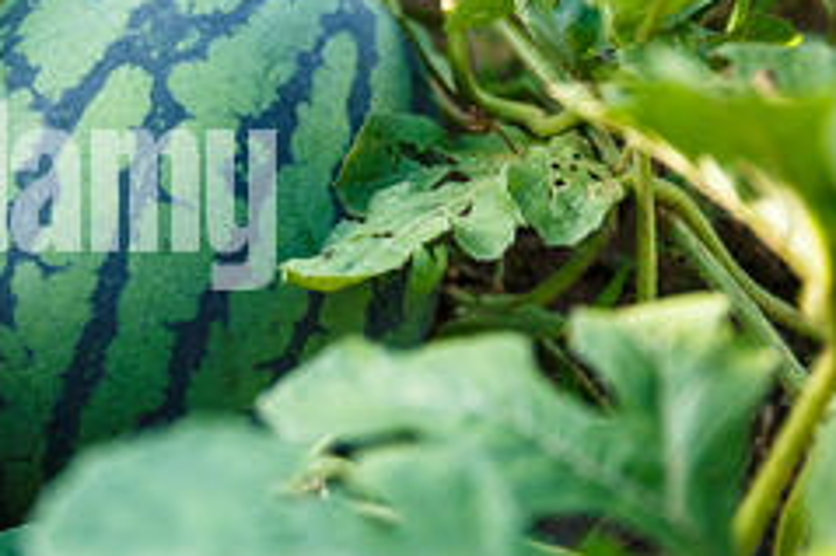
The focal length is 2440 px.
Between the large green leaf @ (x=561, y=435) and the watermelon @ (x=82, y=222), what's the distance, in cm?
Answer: 25.6 centimetres.
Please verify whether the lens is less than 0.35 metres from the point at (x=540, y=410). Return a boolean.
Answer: False
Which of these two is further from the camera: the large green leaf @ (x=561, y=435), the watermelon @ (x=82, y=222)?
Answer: The watermelon.
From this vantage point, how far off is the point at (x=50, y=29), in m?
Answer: 0.894 metres.
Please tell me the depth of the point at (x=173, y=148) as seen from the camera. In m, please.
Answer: 0.857 metres.
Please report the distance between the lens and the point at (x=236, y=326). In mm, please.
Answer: 857 millimetres.
